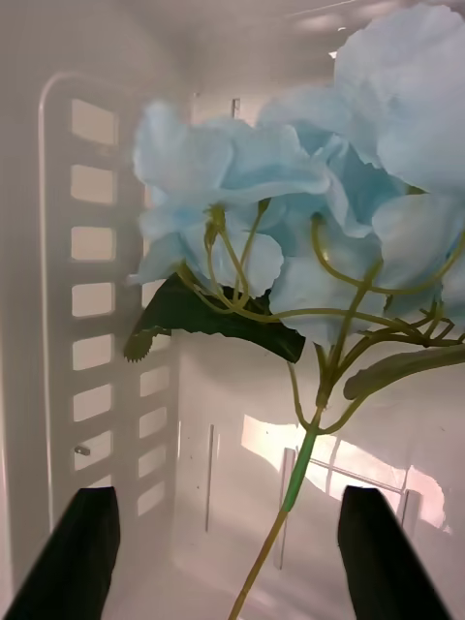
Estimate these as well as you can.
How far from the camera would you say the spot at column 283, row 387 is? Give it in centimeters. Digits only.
20.8

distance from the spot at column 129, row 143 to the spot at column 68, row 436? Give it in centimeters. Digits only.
14.5

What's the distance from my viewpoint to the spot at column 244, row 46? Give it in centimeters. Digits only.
18.5

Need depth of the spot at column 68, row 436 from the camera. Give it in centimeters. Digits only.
18.2

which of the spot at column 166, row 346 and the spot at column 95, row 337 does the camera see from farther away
spot at column 166, row 346

